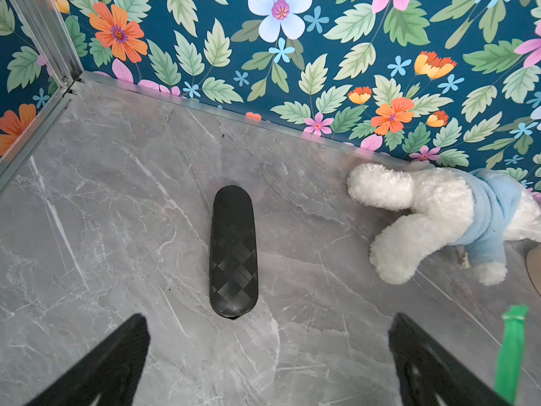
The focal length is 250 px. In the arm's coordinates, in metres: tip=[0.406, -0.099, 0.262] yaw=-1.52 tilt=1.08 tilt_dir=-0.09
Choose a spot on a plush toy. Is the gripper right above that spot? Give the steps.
Plush toy: pixel (476, 209)
Where the gripper would land: (221, 351)
Gap right in the image ~ 0.338 m
Gap up in the image ~ 0.163 m
Image right, in the arm's axes = (cos(yaw), sin(yaw)) = (cos(-1.52), sin(-1.52)) = (0.051, -0.999)
Image up, in the arm's axes = (-sin(yaw), cos(yaw)) = (0.999, 0.051)
Move = gap right * image right + gap up * image up = 0.338 * (0.051, -0.999) + 0.163 * (0.999, 0.051) = (0.180, -0.329) m
Target = tip + move = (0.406, -0.099) + (0.180, -0.329) = (0.586, -0.428) m
Length of the move = sqrt(0.180**2 + (-0.329)**2) = 0.375 m
Lined up (within 0.02 m)? 0.375 >= 0.02, so no
